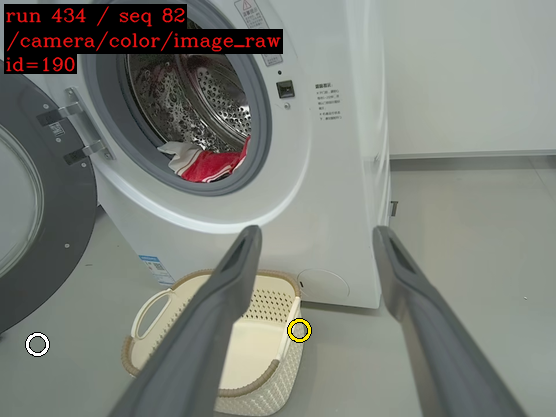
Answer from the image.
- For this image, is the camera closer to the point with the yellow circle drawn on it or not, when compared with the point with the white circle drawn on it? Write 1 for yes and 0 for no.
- 1
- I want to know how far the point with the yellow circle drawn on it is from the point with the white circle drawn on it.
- 70.2 centimeters
